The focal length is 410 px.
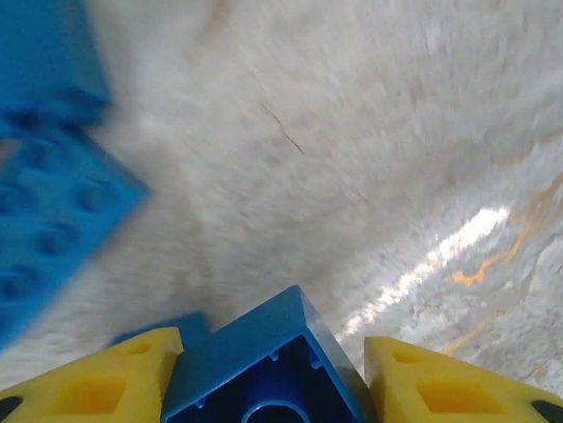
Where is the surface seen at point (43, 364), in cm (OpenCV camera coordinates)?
(-7.8, 5.0, 13.2)

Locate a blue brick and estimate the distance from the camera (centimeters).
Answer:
[275,398], 7.7 centimeters

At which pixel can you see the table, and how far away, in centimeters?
(401, 108), 13.1 centimeters

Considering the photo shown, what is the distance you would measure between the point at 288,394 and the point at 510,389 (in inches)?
1.48

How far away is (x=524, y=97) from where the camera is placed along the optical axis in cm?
13.2

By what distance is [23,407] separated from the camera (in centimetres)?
6.0

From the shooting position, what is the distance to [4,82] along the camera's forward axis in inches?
3.67

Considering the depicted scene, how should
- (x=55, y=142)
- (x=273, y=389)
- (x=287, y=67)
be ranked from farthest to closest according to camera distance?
(x=287, y=67) → (x=55, y=142) → (x=273, y=389)

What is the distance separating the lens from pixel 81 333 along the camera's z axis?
0.132 meters

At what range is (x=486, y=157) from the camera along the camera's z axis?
134 millimetres

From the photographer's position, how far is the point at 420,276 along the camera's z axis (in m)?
0.136

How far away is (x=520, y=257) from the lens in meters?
0.138

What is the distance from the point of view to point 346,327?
0.449ft

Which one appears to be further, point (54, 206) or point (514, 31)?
point (514, 31)

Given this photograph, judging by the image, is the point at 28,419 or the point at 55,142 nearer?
the point at 28,419

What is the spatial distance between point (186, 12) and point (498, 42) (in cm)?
9.8

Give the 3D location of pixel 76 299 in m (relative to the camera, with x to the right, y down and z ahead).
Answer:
(-0.066, 0.028, 0.131)

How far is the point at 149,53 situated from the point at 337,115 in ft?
0.200

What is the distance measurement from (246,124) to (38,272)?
7.2 centimetres
